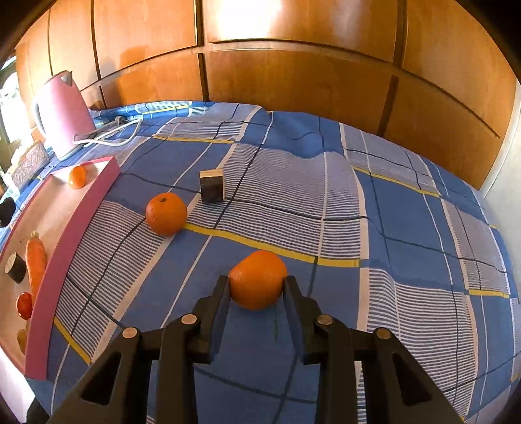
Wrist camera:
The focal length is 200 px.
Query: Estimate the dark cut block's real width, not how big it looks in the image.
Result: Somewhere near 23 millimeters.
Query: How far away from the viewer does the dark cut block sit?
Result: That's 186 millimeters.
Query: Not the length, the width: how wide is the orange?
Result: Approximately 39 millimeters.
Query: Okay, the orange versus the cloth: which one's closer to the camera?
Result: The orange.
